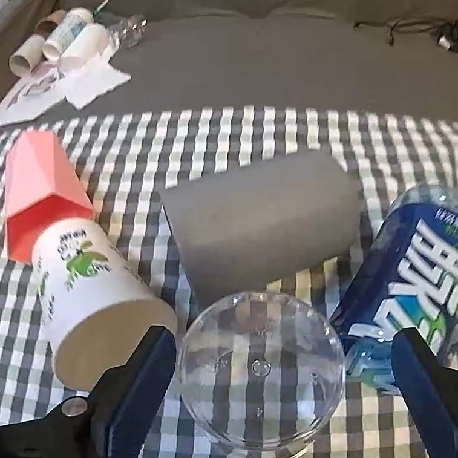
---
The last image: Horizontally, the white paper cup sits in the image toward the left.
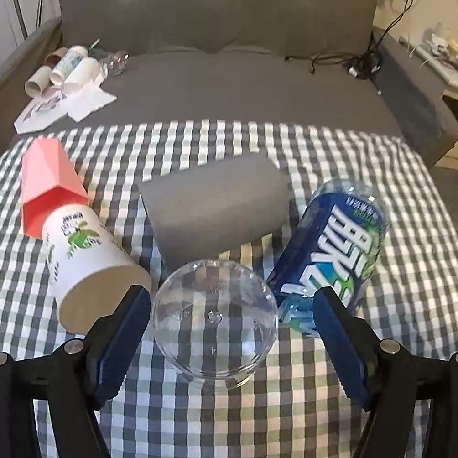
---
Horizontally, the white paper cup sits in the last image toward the left.
